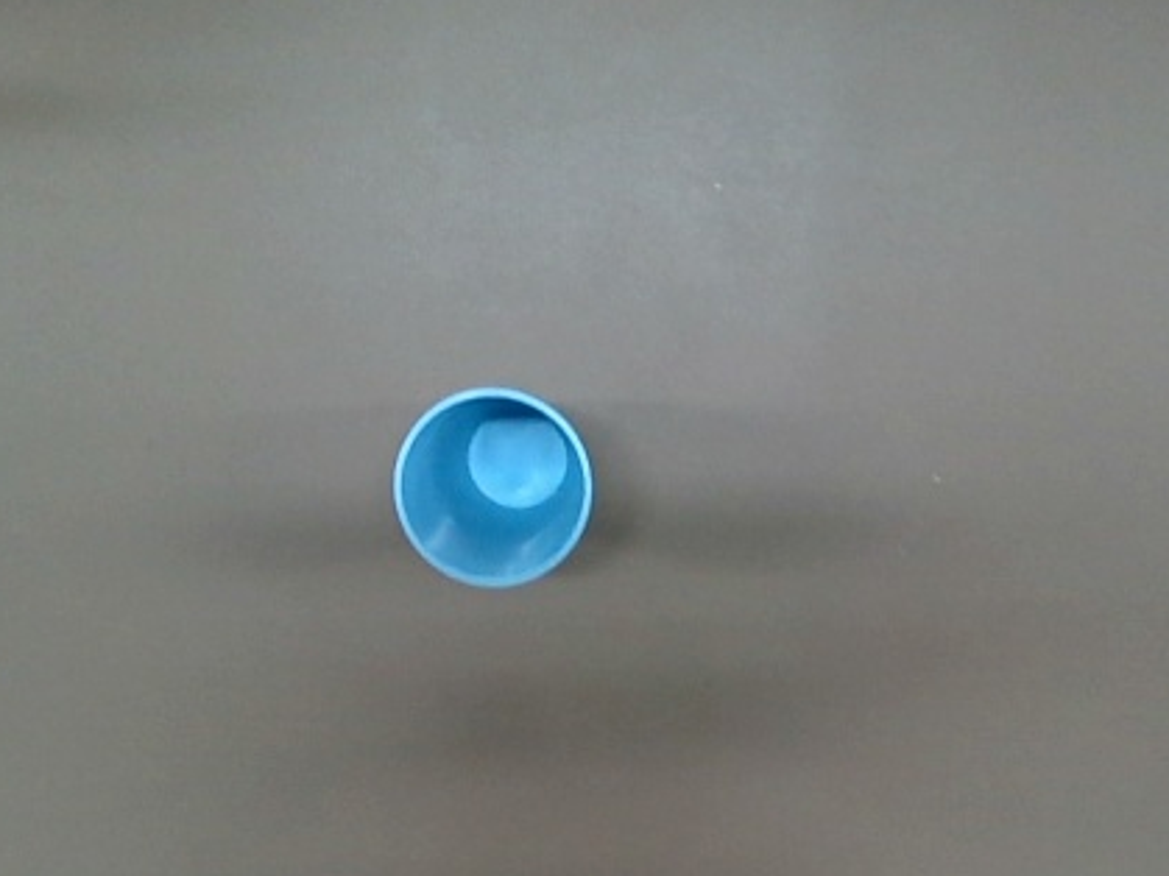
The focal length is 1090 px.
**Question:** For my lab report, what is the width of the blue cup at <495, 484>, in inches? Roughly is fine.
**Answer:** Around 4 inches, I'd say.

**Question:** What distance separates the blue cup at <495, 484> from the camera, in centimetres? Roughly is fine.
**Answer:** Its depth is about 52 centimetres.

